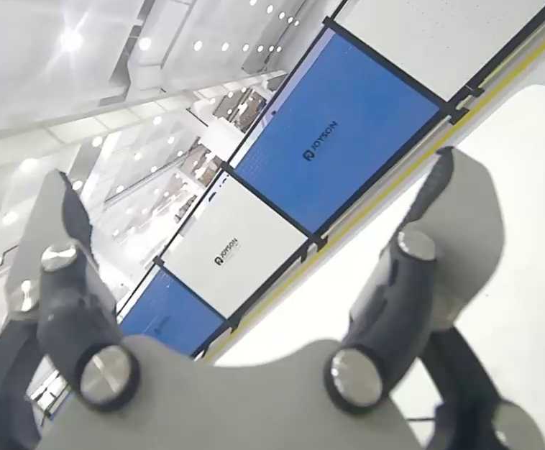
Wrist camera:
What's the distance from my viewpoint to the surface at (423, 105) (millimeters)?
2217
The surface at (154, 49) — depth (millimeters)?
8141
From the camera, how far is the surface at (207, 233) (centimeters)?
314.9
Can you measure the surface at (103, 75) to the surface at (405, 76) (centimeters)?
808.3
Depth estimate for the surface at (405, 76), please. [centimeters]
211.3
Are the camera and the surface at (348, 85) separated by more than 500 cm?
no
